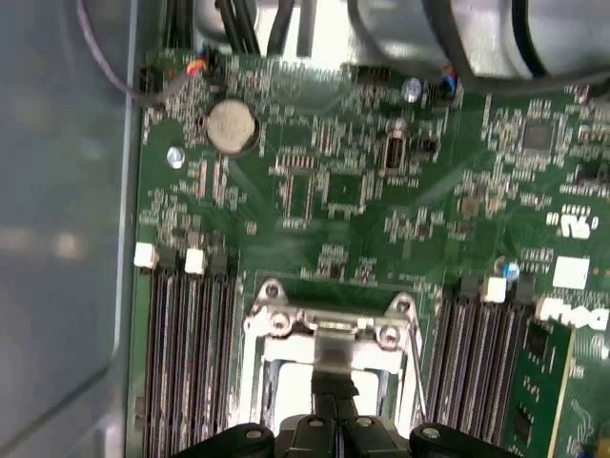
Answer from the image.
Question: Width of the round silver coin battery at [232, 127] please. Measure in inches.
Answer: about 0.8 in

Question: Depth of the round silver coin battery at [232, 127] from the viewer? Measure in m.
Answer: about 0.151 m

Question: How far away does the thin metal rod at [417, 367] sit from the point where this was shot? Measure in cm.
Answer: about 16.1 cm

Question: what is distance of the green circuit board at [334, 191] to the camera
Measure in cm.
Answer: about 15.7 cm

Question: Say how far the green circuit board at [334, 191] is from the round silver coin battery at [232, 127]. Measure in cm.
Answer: about 4.9 cm

